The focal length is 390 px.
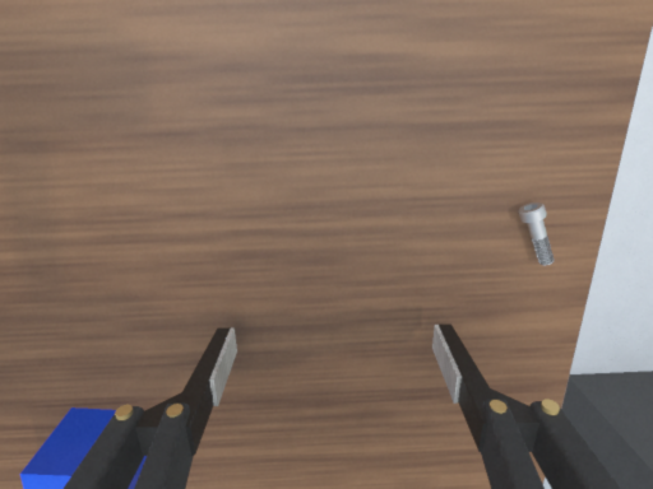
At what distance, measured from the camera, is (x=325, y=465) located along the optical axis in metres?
0.206

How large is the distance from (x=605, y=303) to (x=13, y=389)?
131.0 cm

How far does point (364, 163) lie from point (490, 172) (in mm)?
50

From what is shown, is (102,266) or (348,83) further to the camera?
(102,266)

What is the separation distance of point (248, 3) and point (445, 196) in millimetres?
99

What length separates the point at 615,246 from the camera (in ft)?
3.396

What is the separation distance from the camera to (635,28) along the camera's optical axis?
13.5cm

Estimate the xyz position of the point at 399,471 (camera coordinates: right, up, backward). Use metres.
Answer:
(0.039, -0.122, -0.209)

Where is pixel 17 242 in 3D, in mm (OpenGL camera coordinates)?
(-125, 1, -157)

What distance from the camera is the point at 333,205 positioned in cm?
15.5

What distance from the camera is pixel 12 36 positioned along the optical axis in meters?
0.131

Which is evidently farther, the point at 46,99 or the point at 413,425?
the point at 413,425

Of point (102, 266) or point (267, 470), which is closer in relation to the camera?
point (102, 266)

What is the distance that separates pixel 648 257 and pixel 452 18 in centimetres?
123.9

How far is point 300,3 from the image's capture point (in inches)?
5.11

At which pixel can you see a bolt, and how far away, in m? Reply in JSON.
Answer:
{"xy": [537, 231], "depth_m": 0.154}

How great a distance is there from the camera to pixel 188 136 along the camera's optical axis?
144 mm

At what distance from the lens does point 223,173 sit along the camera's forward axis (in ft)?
0.490
